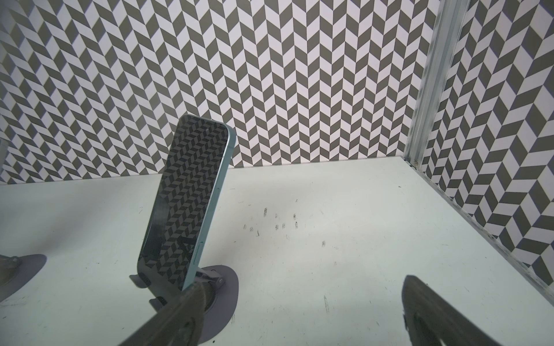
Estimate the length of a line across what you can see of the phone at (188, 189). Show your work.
Actual size ≈ 15.0 cm
Opposite edges: (156, 297), (210, 119)
Size in the image = √((210 - 156)² + (297 - 119)²) = 186 px
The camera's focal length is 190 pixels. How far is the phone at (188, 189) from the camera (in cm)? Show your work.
Distance = focal length × actual size / size in the image = 190 × 15.0 / 186 = 15.3 cm
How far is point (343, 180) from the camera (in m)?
0.40
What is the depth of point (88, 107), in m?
0.42
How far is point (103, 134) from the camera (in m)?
0.45
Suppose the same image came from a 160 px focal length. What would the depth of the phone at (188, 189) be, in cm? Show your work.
Distance = focal length × actual size / size in the image = 160 × 15.0 / 186 = 12.9 cm
